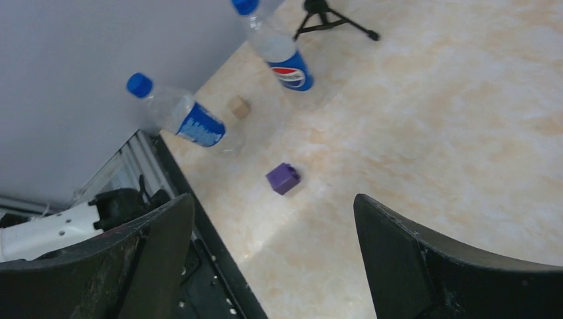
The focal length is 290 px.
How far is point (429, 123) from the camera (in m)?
0.418
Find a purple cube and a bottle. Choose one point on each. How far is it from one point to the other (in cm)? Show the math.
Purple cube: at (284, 177), depth ≈ 45.4 cm
Bottle: at (180, 115), depth ≈ 43.2 cm
Offset in the image plane ≈ 18.2 cm
Depth offset = 45.4 - 43.2 = 2.2 cm
Distance = √(offset in the image plane² + depth offset²) = √(18.2² + 2.2²) = 18.3 cm
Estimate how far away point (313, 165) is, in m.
0.476
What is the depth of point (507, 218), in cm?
33.8
